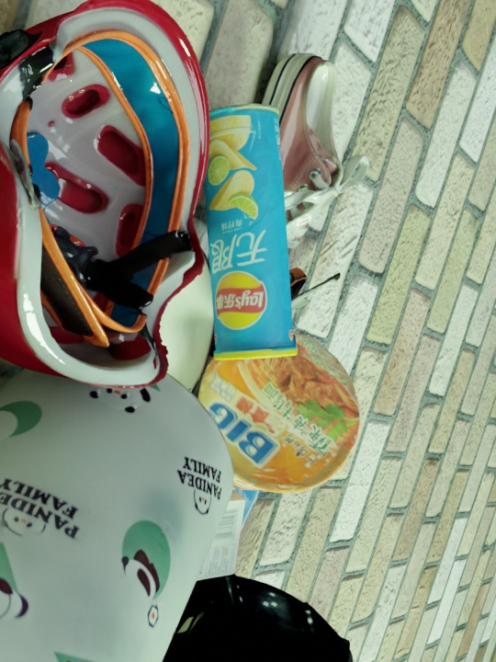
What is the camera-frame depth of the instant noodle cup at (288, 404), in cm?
80.6
